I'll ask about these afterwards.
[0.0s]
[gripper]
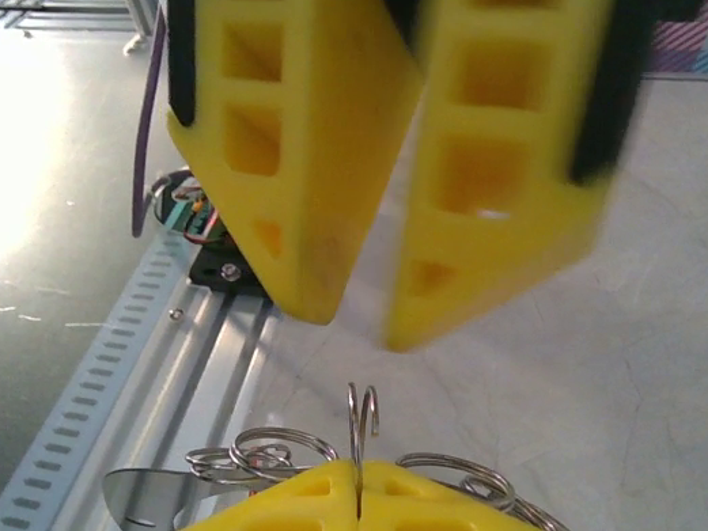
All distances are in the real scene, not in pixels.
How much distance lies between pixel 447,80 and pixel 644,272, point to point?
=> Approximately 37.2 cm.
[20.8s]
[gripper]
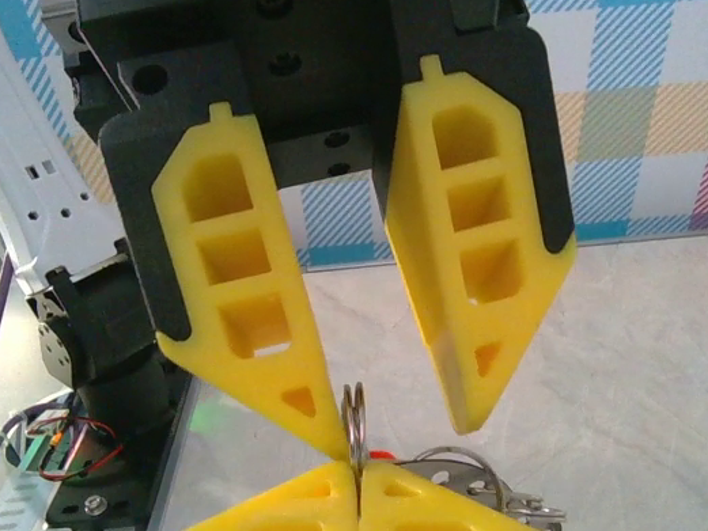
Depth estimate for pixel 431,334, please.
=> Approximately 11.0 cm.
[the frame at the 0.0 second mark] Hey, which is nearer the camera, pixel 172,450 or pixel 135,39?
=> Pixel 172,450.
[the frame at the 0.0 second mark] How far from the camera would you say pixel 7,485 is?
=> Approximately 30.8 cm.
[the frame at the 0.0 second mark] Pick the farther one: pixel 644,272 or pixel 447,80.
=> Pixel 644,272.
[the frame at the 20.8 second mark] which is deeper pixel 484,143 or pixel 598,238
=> Pixel 598,238.
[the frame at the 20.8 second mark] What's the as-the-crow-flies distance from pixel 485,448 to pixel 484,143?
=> Approximately 33.3 cm.
